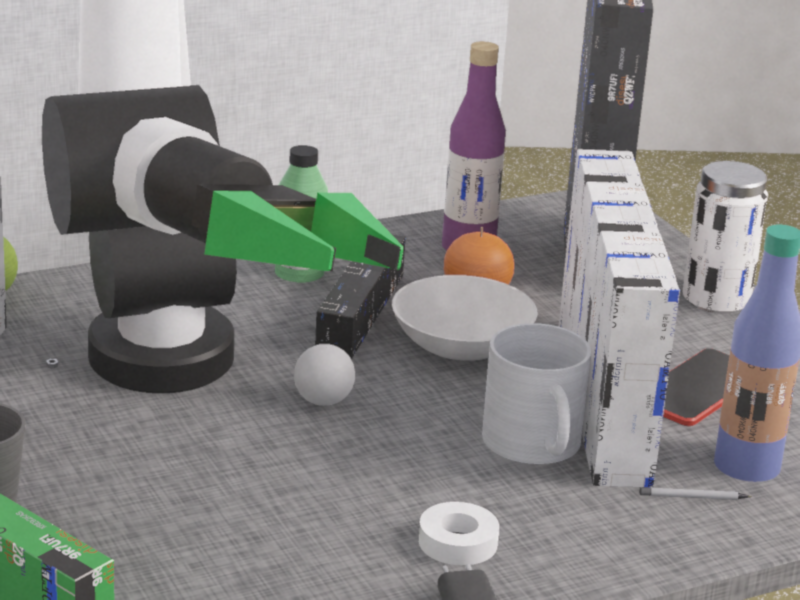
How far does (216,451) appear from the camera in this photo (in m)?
1.729

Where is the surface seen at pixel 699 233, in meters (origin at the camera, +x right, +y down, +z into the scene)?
(0.308, -0.068, 2.002)

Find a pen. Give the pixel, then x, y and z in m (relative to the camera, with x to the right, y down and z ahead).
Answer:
[692, 493], at (0.255, 0.169, 1.701)

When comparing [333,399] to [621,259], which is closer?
[621,259]

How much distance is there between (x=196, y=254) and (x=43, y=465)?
0.787 feet

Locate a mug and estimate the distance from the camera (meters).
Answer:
(536, 398), 1.711 meters

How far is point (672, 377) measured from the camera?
1883mm

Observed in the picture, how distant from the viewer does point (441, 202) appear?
8.514 feet

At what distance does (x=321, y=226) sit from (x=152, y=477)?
16.32 inches

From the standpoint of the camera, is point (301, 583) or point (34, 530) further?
point (301, 583)

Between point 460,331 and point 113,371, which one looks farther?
point 460,331

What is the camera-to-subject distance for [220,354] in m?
1.830

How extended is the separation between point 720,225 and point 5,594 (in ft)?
2.830

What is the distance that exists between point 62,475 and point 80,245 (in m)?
0.740

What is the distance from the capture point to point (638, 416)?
1682 mm

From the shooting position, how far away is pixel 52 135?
1468mm

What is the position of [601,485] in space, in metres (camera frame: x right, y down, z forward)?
(0.177, 0.163, 1.713)

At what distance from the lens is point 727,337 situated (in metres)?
1.983

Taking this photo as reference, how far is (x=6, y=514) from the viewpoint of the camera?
4.815 ft
